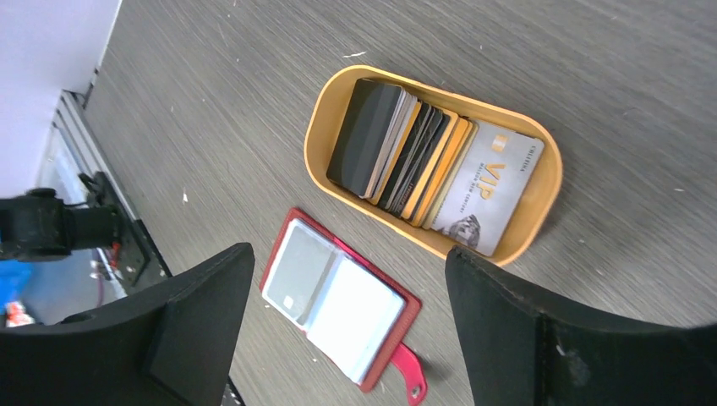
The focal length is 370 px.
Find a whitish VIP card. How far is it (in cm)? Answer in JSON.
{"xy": [496, 168], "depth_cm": 25.2}
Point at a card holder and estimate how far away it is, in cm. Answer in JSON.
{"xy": [394, 354], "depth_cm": 31.0}
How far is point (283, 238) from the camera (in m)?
0.367
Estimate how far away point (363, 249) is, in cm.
32.8
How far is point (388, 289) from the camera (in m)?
0.305
